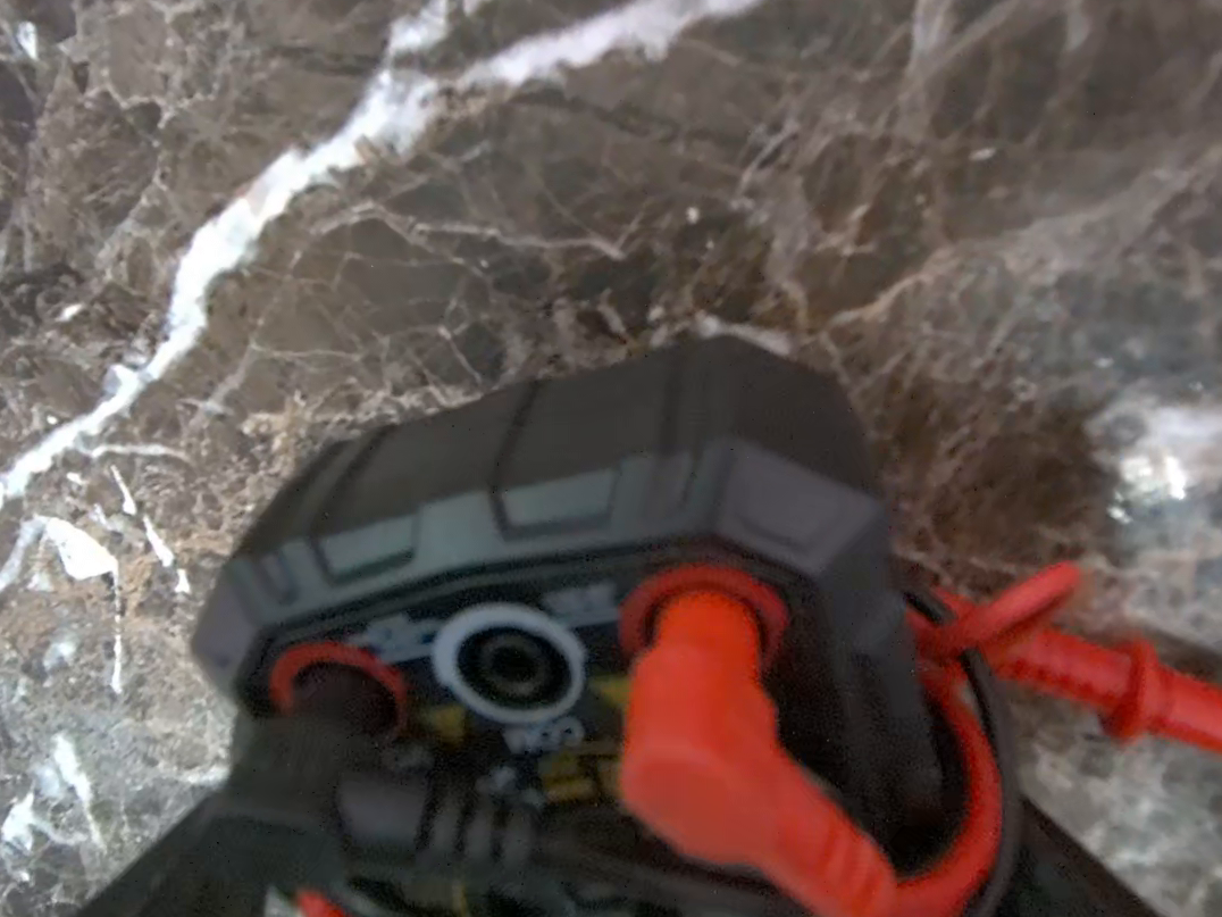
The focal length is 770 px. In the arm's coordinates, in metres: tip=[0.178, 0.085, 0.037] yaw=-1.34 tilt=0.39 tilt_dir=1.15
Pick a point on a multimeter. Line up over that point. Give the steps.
Multimeter: pixel (566, 522)
Going straight down, the gripper lands at: (668, 693)
Error right in the image ≈ 0.004 m
Error up in the image ≈ 0.048 m
Image right, in the arm's axes = (cos(yaw), sin(yaw)) = (cos(-1.34), sin(-1.34)) = (0.229, -0.973)
Image up, in the arm's axes = (-sin(yaw), cos(yaw)) = (0.973, 0.229)
Move = error right · image right + error up · image up = 0.004 · (0.229, -0.973) + 0.048 · (0.973, 0.229) = (0.048, 0.007) m
New position = tip + move = (0.178, 0.085) + (0.048, 0.007) = (0.226, 0.092) m
Distance to move = √(0.048² + 0.007²) = 0.049 m
Lined up before moving (within 0.02 m)? 0.049 ≥ 0.02, so no
